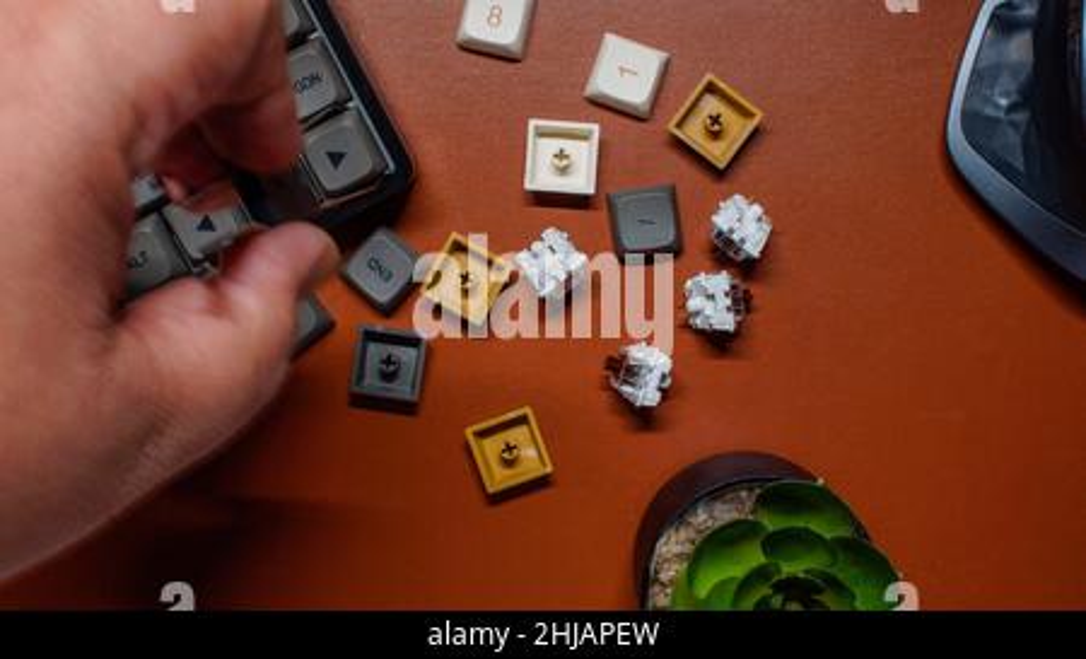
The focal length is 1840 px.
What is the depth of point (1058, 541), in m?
0.45
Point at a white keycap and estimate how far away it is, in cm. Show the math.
Position in the image: (626, 76)
Opposite edges: (623, 109), (628, 39)
Apparent size = sqrt((628 - 623)^2 + (109 - 39)^2) = 70 px
Physical size: about 1.7 cm
Distance from the camera = focal length * physical size / apparent size = 1840 * 1.7 / 70 = 44.7 cm
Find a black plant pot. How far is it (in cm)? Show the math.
Position in the image: (698, 493)
Opposite edges: (635, 546), (768, 455)
Apparent size = sqrt((768 - 635)^2 + (546 - 455)^2) = 161 px
Physical size: about 3.8 cm
Distance from the camera = focal length * physical size / apparent size = 1840 * 3.8 / 161 = 43.4 cm
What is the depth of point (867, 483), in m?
0.45
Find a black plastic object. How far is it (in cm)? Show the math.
Position in the image: (389, 370)
Opposite edges: (380, 409), (396, 331)
Apparent size = sqrt((396 - 380)^2 + (409 - 331)^2) = 80 px
Physical size: about 1.9 cm
Distance from the camera = focal length * physical size / apparent size = 1840 * 1.9 / 80 = 43.7 cm
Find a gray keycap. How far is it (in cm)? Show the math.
Position in the image: (382, 271)
Opposite edges: (382, 312), (384, 230)
Apparent size = sqrt((384 - 382)^2 + (312 - 230)^2) = 82 px
Physical size: about 2.0 cm
Distance from the camera = focal length * physical size / apparent size = 1840 * 2.0 / 82 = 44.9 cm
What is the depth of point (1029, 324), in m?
0.46
